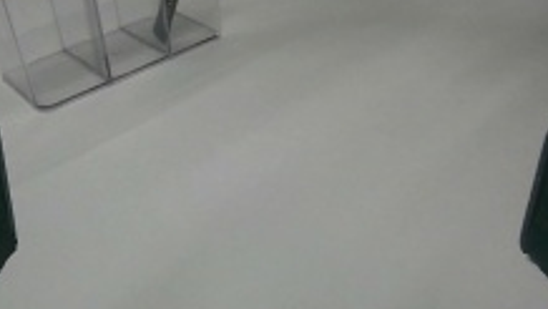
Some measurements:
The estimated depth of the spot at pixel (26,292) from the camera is 189 mm.
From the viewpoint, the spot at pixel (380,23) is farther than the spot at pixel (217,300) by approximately 179 mm.
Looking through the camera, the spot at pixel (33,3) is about 254 mm away.
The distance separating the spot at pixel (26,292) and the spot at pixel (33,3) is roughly 141 mm.
